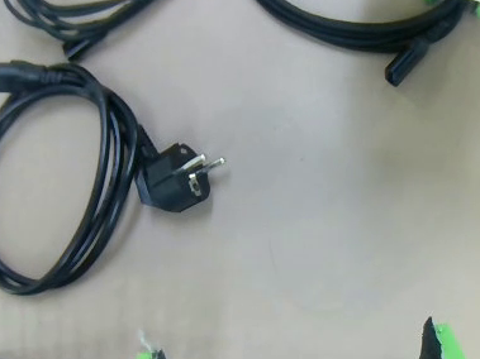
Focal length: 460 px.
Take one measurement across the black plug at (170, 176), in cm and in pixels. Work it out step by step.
Actual span ≈ 4.3 cm
Opposite edges: (142, 167), (210, 189)
Span in pixels = √((210 − 142)² + (189 − 167)²) = 71 px
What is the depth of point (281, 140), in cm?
27.9
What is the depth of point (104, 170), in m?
0.262
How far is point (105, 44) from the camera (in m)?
0.282
